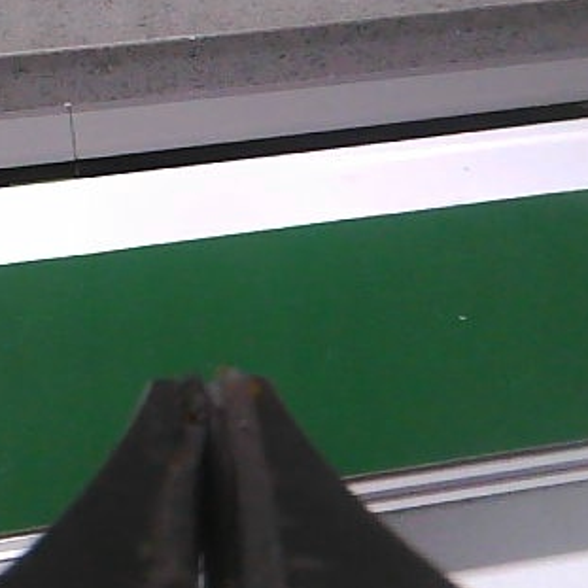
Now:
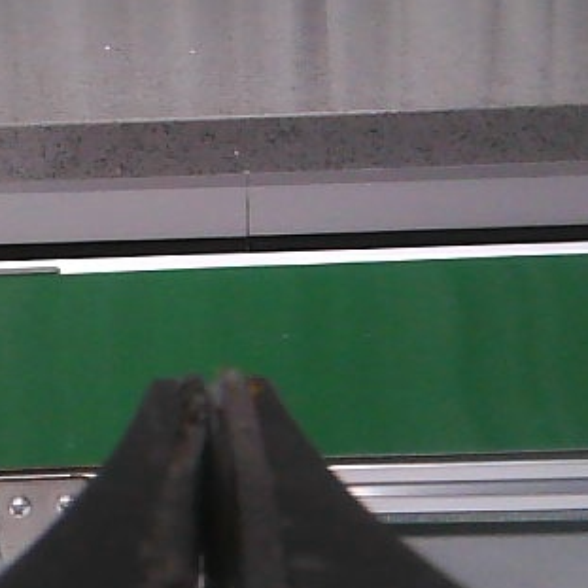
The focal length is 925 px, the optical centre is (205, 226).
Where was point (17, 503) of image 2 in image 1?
out of view
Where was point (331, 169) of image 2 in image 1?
[154, 94]
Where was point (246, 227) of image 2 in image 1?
[74, 151]
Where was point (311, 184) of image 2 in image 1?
[135, 108]
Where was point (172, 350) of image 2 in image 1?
out of view
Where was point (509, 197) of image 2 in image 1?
[331, 105]
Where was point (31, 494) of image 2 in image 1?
out of view
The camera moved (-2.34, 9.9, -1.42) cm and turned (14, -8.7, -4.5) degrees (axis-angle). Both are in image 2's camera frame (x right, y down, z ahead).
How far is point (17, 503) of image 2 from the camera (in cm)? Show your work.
Same point in image 1: out of view, so can't triangulate
Depth by eye ~ 31.0 cm
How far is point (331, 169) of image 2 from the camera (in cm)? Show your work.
Same point in image 1: (154, 94)
Lens distortion: small
With the camera's turn undone = (154, 94) rotated by (-14, 8.7, 4.5) degrees = (297, 323)
Parallax in y = 323 - 169 = 154 px
Pixels from centre = 323 - 226 = 97 px
Depth = (focal length * move down - pixels from centre * move ahead) / parallax = (925 * 9.9 - 97 * (-1.42)) / 154 = (9157.5 - (-137.74)) / 154 = 9295.24 / 154 = 60.4 cm
